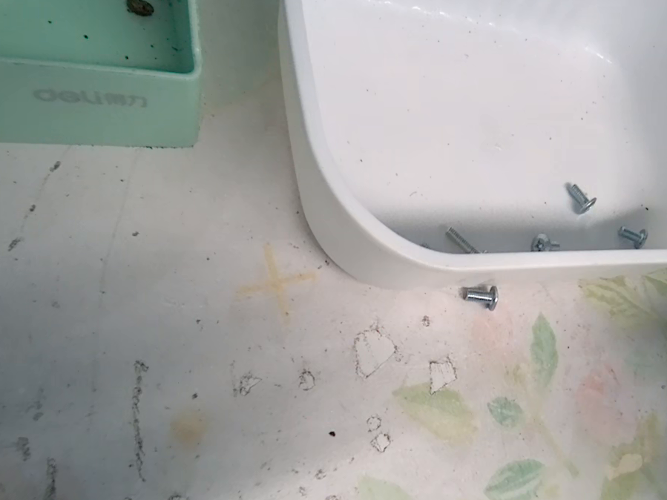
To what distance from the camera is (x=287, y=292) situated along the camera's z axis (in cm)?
22.1

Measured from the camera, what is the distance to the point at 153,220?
8.55 inches

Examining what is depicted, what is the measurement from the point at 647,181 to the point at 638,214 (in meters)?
0.022

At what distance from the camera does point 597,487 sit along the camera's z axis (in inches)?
9.06

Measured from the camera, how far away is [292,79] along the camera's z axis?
183mm

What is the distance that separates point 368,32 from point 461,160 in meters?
0.073

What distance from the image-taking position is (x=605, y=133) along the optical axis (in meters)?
0.299

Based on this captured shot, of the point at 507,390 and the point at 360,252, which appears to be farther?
the point at 507,390

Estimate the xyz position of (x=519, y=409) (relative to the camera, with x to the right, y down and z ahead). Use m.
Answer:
(0.094, 0.075, 0.232)

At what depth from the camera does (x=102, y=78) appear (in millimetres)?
186

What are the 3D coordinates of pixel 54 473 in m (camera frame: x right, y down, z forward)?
(-0.092, 0.072, 0.183)

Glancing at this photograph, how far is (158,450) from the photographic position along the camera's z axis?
19.2 centimetres

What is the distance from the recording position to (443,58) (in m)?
0.277

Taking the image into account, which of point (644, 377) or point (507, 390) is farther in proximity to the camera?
point (644, 377)

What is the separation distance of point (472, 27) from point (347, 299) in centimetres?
16.6

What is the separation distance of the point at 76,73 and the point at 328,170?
0.263 ft

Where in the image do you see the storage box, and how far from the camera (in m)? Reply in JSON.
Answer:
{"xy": [475, 79], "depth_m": 0.280}

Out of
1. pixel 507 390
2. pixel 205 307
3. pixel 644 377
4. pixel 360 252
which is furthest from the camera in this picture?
pixel 644 377
